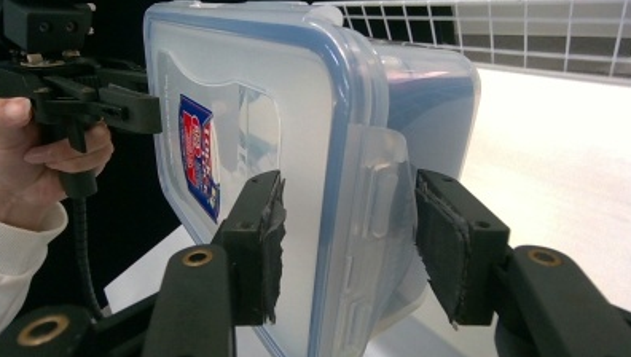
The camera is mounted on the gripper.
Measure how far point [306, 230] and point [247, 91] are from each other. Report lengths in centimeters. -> about 5.8 cm
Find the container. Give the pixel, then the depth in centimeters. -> [246, 90], 12.4 cm
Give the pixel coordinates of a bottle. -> No bottle in view, so I can't say.
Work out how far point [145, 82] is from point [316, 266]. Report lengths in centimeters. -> about 23.4 cm
